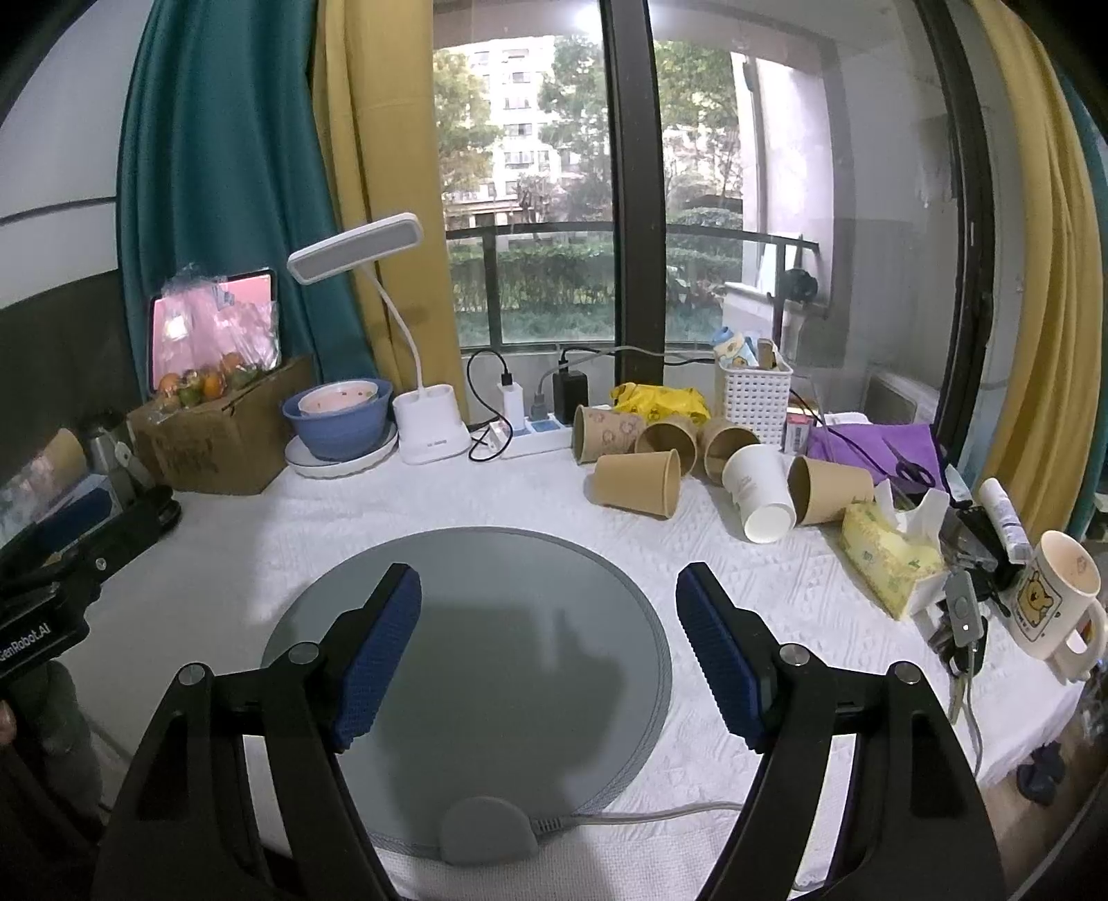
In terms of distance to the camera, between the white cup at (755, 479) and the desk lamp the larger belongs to the desk lamp.
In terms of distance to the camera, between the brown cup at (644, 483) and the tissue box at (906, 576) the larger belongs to the brown cup.
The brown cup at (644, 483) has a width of 5.8 centimetres.
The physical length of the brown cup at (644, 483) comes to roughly 9.1 centimetres.
